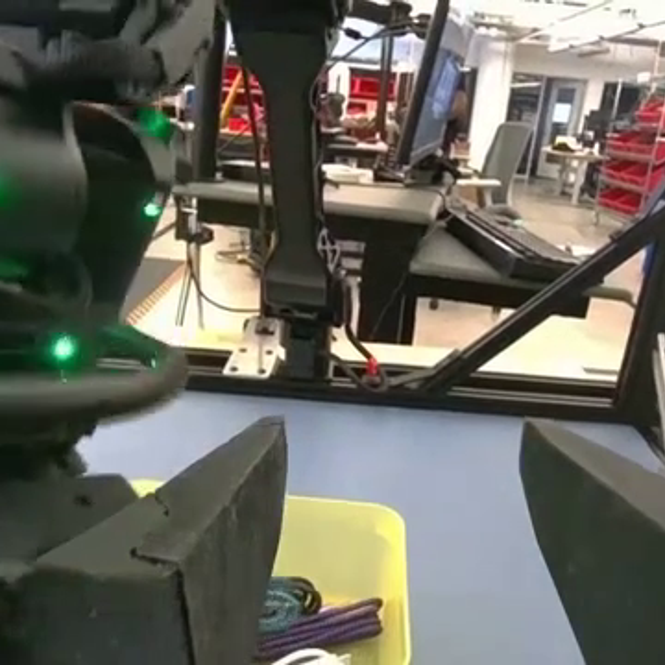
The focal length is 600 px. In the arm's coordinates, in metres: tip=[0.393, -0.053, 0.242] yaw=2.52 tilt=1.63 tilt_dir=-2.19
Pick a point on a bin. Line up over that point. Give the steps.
Bin: at (375, 544)
Where the gripper would land: below the picture
Error right in the picture: about 0.024 m
Error up in the picture: about 0.225 m
Picture right, in the arm's axes = (cos(yaw), sin(yaw)) = (cos(2.52), sin(2.52)) = (-0.813, 0.582)
Picture up, in the arm's axes = (-sin(yaw), cos(yaw)) = (-0.582, -0.813)
Move = error right * picture right + error up * picture up = 0.024 * (-0.813, 0.582) + 0.225 * (-0.582, -0.813) = (-0.150, -0.169) m
Target = tip + move = (0.393, -0.053) + (-0.150, -0.169) = (0.243, -0.222) m
Length of the move = sqrt((-0.150)^2 + (-0.169)^2) = 0.226 m
Already lined up (within 0.02 m)? 0.226 >= 0.02, so no
